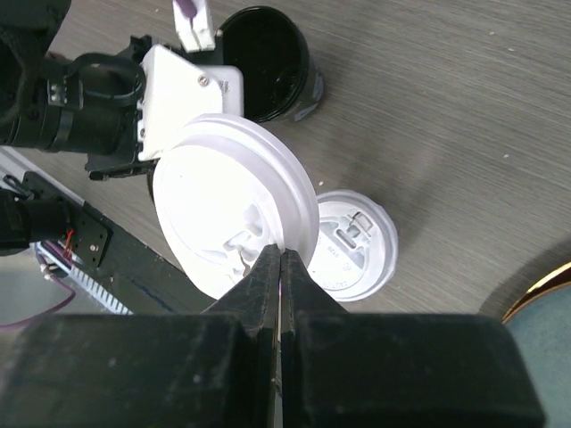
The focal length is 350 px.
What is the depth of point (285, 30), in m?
0.287
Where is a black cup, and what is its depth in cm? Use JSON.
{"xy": [264, 44], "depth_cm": 32.0}
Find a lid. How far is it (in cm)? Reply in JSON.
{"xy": [353, 262], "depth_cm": 26.9}
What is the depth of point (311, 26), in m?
0.363
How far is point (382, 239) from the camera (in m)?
0.252
